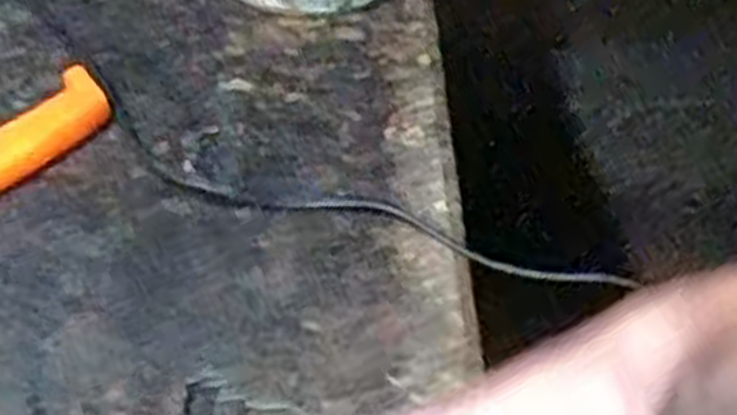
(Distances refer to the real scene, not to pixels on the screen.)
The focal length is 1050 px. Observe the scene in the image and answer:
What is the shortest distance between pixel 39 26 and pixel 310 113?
0.546ft

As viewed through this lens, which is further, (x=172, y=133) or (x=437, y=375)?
(x=172, y=133)

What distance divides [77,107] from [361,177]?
136mm

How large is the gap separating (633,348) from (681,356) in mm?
13

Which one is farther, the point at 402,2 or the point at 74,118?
the point at 402,2

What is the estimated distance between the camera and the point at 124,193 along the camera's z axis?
46.9 centimetres

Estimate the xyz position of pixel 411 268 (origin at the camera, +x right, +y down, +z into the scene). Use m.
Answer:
(0.018, 0.026, 0.442)

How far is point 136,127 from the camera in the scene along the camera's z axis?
0.502 meters

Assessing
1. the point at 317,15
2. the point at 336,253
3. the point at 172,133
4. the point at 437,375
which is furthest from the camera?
the point at 317,15

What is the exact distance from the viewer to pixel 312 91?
0.524 m

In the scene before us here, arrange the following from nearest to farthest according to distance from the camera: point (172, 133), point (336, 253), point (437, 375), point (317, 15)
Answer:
point (437, 375), point (336, 253), point (172, 133), point (317, 15)

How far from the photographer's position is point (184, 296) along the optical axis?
1.401ft

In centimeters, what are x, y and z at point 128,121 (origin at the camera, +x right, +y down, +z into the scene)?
(-11.4, -4.1, 50.4)

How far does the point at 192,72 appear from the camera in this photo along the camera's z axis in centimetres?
53.6

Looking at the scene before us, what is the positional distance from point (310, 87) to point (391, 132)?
0.168 ft

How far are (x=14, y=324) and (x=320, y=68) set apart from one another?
202 mm

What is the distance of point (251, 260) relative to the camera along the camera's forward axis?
0.441m

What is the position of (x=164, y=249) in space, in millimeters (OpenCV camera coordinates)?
(-86, 17, 447)

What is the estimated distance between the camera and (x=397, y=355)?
41.0cm

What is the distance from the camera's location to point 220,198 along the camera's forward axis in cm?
46.6

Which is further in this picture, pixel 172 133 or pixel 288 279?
pixel 172 133

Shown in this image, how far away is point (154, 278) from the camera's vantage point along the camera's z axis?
1.427 feet

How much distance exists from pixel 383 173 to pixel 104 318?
0.141 metres
